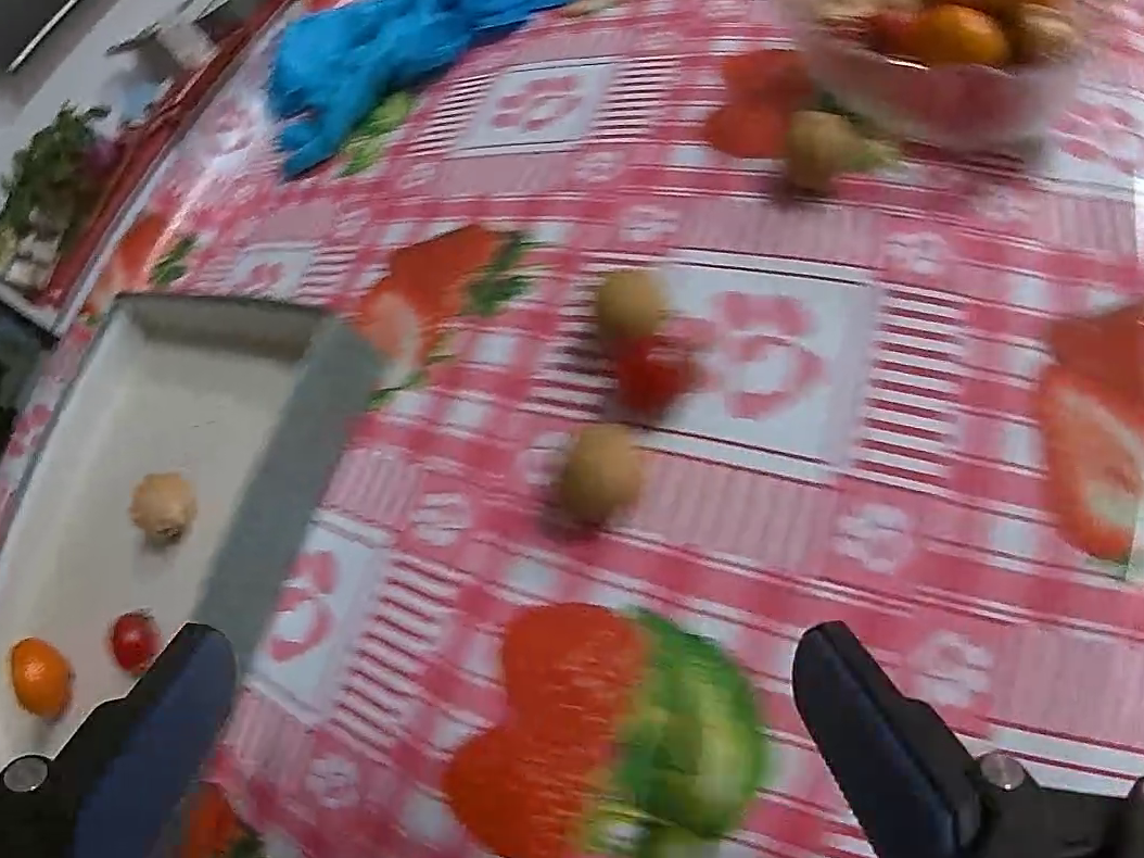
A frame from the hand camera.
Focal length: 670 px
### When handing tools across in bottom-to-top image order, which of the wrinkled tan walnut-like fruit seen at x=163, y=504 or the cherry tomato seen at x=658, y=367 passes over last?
the cherry tomato

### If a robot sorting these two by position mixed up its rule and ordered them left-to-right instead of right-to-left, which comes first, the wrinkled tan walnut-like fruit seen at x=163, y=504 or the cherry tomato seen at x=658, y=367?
the wrinkled tan walnut-like fruit

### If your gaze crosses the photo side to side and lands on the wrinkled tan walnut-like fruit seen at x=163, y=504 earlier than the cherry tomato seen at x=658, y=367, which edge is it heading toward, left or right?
right

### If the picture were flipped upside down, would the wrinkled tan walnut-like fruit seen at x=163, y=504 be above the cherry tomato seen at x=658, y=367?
yes

